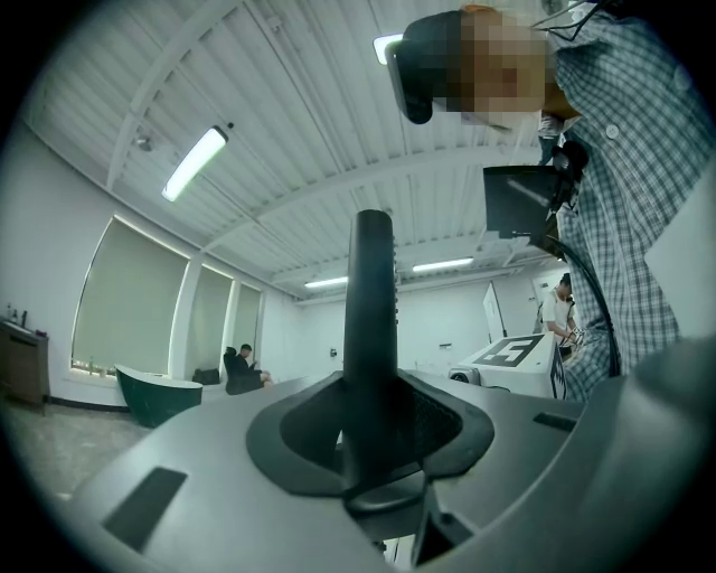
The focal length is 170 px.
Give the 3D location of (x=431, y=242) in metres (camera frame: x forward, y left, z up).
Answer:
(3.146, -1.357, 0.844)

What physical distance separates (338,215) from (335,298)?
270.5 centimetres

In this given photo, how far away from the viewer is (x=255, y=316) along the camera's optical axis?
142.63 inches

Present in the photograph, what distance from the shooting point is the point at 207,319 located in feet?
8.315

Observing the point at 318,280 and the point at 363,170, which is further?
the point at 318,280

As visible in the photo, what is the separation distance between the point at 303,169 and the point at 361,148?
2.391 feet

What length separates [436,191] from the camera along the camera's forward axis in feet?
7.000

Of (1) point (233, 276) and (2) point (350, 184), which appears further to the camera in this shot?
(1) point (233, 276)

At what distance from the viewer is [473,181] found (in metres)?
1.924

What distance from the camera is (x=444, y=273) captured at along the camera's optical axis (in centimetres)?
436.6

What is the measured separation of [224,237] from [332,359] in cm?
393.9

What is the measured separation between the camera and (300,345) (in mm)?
4801

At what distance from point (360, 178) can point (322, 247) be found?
69.03 inches

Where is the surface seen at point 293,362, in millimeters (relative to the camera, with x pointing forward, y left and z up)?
(4367, 1957, -2199)

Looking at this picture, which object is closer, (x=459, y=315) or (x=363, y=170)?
(x=363, y=170)

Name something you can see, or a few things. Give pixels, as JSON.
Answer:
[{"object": "handle", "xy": [373, 326]}]

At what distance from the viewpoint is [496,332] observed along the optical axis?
6.805ft

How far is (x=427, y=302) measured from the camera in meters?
4.340
